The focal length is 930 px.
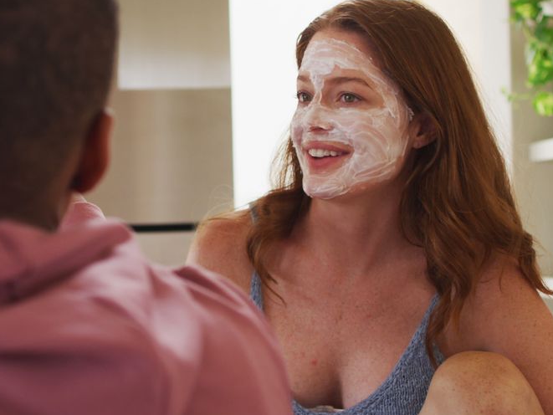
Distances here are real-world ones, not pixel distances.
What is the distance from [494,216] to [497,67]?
0.90 metres

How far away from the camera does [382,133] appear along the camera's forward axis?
134 centimetres

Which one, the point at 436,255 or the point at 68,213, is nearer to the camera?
the point at 68,213

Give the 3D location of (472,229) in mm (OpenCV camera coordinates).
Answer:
(279, 32, 1349)

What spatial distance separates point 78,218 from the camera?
1.02m

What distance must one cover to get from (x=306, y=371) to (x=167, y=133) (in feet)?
3.52

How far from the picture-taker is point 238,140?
2.57 meters

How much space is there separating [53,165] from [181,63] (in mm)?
1829

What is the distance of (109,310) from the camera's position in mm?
432

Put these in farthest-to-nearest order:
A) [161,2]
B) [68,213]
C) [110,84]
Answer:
[161,2] → [68,213] → [110,84]

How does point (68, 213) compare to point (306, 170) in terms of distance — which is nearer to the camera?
point (68, 213)

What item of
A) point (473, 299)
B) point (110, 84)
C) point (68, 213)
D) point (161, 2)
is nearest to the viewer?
point (110, 84)

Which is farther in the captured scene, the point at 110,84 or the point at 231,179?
the point at 231,179

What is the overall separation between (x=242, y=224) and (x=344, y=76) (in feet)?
0.92

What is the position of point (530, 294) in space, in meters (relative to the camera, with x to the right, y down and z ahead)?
(0.35, 0.12, 1.32)

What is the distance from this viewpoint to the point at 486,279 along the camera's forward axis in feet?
4.33

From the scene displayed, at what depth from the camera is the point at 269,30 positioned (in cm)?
260

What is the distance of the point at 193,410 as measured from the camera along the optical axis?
0.48 m

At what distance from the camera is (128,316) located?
43 cm

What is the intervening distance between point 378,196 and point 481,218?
151 mm

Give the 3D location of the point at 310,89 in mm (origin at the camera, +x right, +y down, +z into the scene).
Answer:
(50, -173, 1361)

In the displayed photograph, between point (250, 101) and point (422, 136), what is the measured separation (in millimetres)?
1254

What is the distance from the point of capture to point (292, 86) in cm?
262
